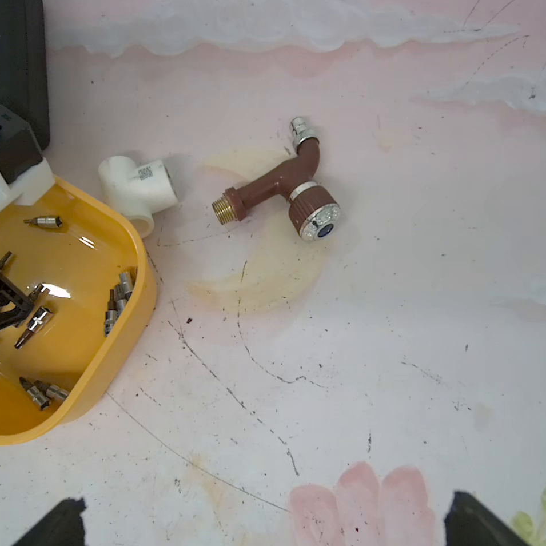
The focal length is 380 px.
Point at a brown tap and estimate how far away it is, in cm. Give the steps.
Pixel: (313, 208)
Edges: (265, 174), (328, 234)
Span in pixels = √((328 - 265)² + (234 - 174)²) = 87 px
Actual span ≈ 7.2 cm
Distance = focal length · actual span / span in pixels = 380 · 7.2 / 87 = 31.4 cm
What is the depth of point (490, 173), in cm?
34.0
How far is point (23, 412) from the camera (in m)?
0.291
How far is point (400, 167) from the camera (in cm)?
34.6
